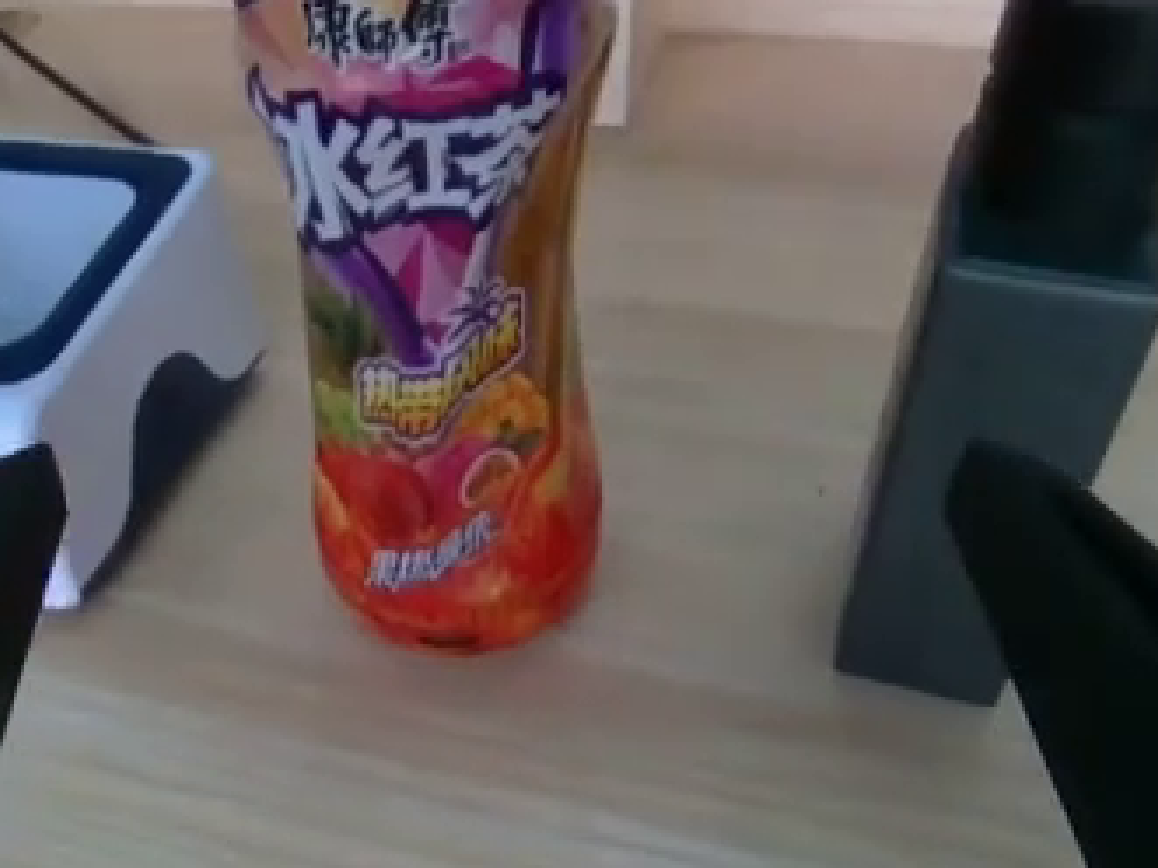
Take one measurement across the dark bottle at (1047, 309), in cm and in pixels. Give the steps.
Real size ≈ 3.4 cm
Endpoints: (922, 276), (1152, 337)
Apparent size = √((1152 - 922)² + (337 - 276)²) = 238 px
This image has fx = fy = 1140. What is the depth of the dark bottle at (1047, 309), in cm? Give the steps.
Depth = focal length · real size / apparent size = 1140 · 3.4 / 238 = 16.3 cm
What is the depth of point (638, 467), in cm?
29.4
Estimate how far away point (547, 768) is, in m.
0.234
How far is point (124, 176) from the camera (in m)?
0.293
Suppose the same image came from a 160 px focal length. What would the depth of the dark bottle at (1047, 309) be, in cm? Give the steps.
Depth = focal length · real size / apparent size = 160 · 3.4 / 238 = 2.3 cm
